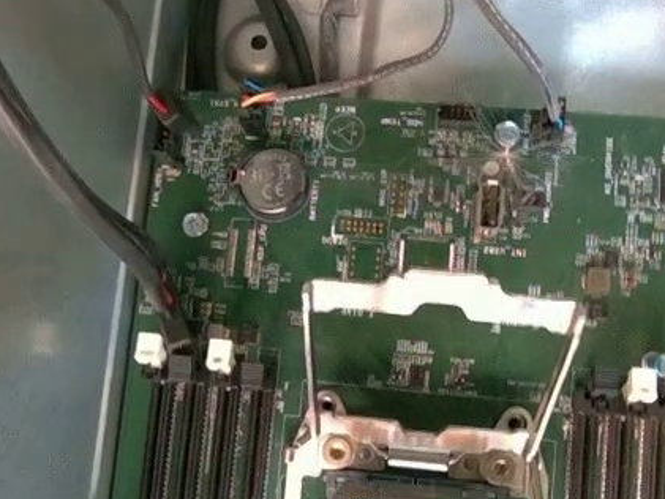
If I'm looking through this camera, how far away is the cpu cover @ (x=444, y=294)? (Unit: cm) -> about 13.3 centimetres
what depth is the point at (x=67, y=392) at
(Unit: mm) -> about 164 millimetres
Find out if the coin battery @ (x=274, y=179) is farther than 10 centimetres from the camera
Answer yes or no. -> yes
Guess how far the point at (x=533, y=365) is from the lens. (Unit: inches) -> about 7.1 inches
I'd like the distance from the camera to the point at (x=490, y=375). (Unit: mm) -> about 181 millimetres
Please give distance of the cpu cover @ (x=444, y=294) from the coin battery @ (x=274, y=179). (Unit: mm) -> about 79 millimetres
